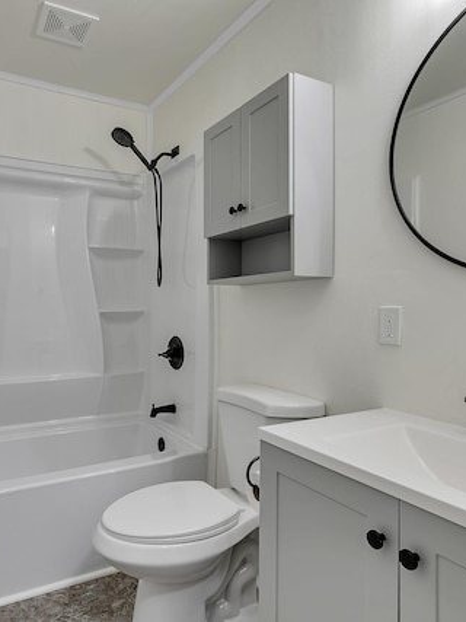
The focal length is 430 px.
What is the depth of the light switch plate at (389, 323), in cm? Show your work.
Edges: (389, 305), (389, 345)
Actual size ~ 11.8 cm
Apparent size = 345 - 305 = 40 px
Distance = focal length * actual size / apparent size = 430 * 11.8 / 40 = 126.8 cm
